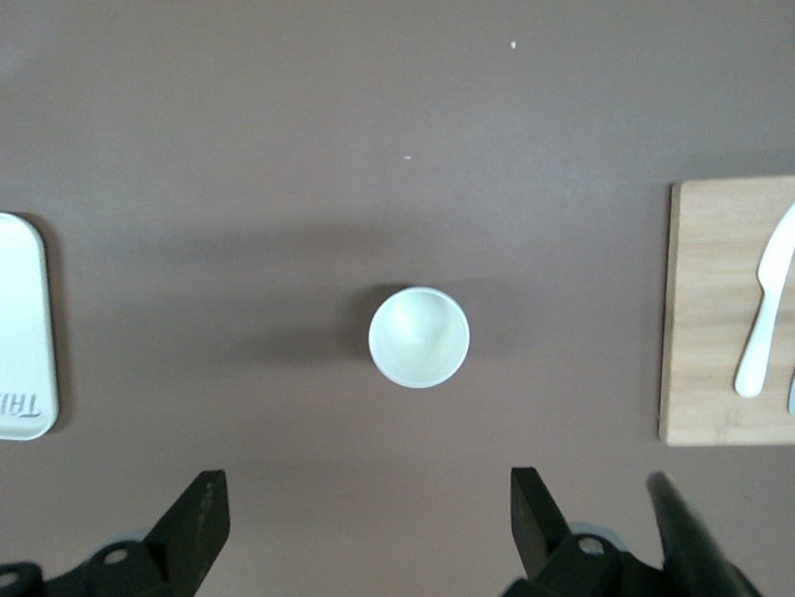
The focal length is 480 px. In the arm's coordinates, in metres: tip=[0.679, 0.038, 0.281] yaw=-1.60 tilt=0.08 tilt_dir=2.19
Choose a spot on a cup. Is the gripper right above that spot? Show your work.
Cup: at (417, 338)
Going straight down, the gripper lands at: (404, 317)
Error right in the picture ≈ 0.013 m
Error up in the picture ≈ -0.021 m
Picture right, in the arm's axes = (cos(yaw), sin(yaw)) = (cos(-1.60), sin(-1.60)) = (-0.029, -1.000)
Picture up, in the arm's axes = (-sin(yaw), cos(yaw)) = (1.000, -0.029)
Move = error right × picture right + error up × picture up = 0.013 × (-0.029, -1.000) + (-0.021) × (1.000, -0.029) = (-0.021, -0.012) m
Target = tip + move = (0.679, 0.038) + (-0.021, -0.012) = (0.658, 0.026) m
Distance to move = √((-0.021)² + (-0.012)²) = 0.024 m
Lined up (within 0.02 m)? 0.024 ≥ 0.02, so no
